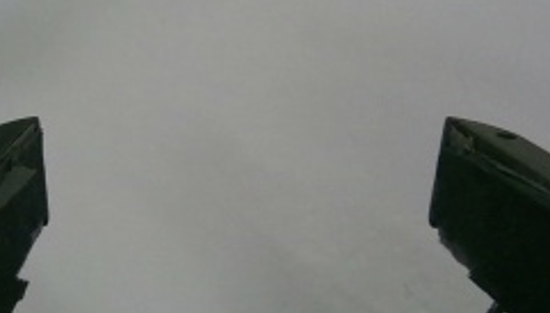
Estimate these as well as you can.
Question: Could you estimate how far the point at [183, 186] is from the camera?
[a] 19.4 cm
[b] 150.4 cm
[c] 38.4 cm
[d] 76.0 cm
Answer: [a]

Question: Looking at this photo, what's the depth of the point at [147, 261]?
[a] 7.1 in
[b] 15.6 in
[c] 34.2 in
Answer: [a]

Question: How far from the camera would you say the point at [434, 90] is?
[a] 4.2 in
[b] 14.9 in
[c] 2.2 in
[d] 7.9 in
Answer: [d]

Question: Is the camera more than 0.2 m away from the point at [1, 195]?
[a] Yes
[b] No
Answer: [b]

